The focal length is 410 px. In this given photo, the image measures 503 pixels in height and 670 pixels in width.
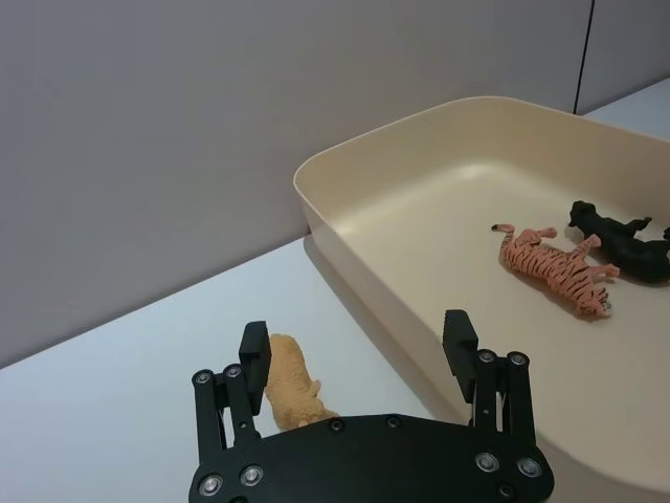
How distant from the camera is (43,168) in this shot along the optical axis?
28.7cm

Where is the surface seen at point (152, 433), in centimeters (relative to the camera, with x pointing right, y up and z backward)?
(-12.4, -12.7, -27.6)

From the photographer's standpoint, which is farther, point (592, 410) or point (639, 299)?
point (639, 299)

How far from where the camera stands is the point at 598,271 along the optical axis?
30.9 centimetres

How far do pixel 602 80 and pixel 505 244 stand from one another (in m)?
0.347

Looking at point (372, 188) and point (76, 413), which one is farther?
point (372, 188)

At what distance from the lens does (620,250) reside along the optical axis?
11.82 inches

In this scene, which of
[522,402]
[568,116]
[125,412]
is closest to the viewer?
[522,402]

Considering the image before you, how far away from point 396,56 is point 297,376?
301 millimetres

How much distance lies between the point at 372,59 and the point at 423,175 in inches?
5.29

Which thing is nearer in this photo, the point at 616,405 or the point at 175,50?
the point at 616,405

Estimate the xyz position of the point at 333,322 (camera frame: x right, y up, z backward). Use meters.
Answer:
(-0.003, -0.062, -0.332)

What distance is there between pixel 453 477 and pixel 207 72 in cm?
30.7

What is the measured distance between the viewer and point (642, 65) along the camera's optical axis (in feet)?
1.824

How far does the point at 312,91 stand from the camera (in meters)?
0.357

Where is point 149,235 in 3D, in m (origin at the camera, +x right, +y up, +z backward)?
(-0.159, 0.009, -0.348)

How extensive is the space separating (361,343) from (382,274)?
0.223ft

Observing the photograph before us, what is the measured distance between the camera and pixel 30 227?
30.2 centimetres

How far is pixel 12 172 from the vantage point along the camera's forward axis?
28.0cm

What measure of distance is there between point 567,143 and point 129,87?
0.367m

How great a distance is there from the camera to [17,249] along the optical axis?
0.305 metres

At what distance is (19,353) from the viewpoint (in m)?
0.341

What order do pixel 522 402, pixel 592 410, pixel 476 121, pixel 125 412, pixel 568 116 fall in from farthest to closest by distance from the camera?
pixel 476 121
pixel 568 116
pixel 125 412
pixel 592 410
pixel 522 402
